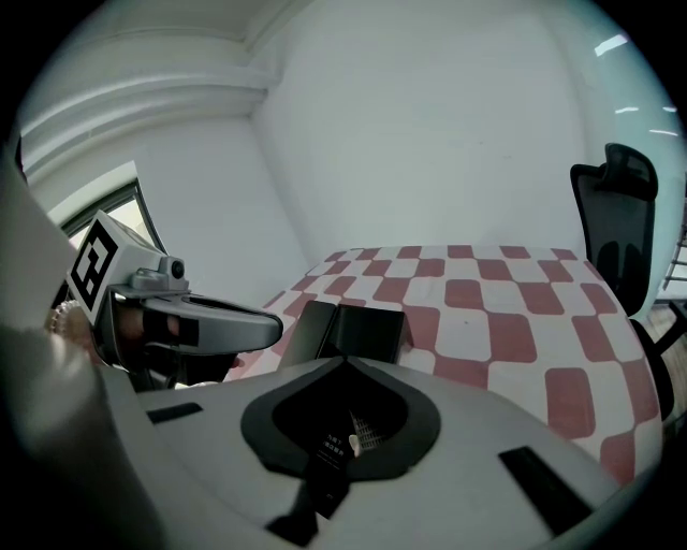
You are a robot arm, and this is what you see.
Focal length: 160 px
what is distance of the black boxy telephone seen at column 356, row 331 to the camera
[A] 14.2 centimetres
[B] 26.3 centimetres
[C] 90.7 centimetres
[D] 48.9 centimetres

A

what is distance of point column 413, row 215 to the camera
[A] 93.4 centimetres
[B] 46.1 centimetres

A

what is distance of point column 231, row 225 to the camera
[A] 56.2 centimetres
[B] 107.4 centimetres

B

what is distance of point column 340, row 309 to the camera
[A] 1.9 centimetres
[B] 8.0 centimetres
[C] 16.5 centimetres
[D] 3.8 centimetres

C

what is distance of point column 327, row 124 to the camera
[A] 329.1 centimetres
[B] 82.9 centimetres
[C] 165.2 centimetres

B

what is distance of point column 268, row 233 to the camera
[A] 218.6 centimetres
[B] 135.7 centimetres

B

